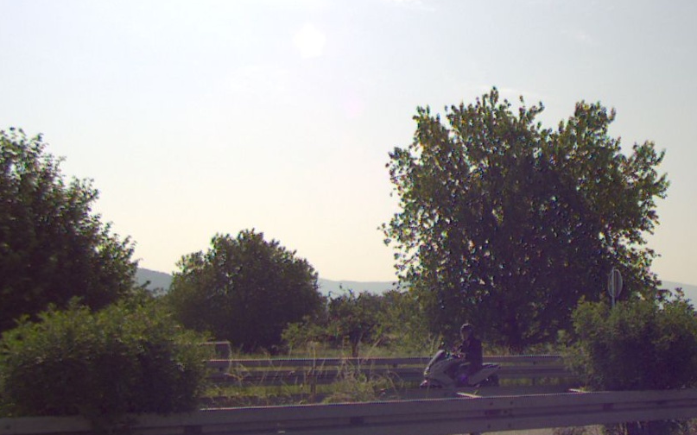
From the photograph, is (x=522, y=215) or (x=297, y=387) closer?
(x=297, y=387)

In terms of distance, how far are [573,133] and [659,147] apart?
10.7ft

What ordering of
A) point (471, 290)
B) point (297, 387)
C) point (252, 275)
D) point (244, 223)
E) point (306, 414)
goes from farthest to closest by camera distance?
point (244, 223) > point (252, 275) > point (471, 290) > point (297, 387) > point (306, 414)

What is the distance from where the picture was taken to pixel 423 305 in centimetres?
3169

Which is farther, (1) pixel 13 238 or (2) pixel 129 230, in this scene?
(2) pixel 129 230

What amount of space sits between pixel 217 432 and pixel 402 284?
991 inches

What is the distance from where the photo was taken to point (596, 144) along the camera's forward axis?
32820 millimetres

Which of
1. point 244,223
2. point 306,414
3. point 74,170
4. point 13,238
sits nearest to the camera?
point 306,414

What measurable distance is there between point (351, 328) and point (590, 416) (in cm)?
3586

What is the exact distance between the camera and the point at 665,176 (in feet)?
109

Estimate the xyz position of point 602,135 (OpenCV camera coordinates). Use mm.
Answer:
(9873, -3058, 32627)

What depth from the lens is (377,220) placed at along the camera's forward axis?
36.2m

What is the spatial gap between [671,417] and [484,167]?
81.1 feet

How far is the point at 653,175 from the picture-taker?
33.0 meters

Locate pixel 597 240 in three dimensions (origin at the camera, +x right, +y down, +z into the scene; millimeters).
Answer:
(9349, 793, 31255)

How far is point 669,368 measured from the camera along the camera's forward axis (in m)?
8.08

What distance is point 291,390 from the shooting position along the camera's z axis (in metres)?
7.30

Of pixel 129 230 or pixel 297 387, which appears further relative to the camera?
pixel 129 230

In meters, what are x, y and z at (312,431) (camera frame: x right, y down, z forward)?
(-0.28, 1.60, 6.57)

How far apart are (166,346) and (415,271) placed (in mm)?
26752

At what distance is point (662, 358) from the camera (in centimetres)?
806

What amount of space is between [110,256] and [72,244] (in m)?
1.29

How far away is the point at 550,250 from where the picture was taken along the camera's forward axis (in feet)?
98.9
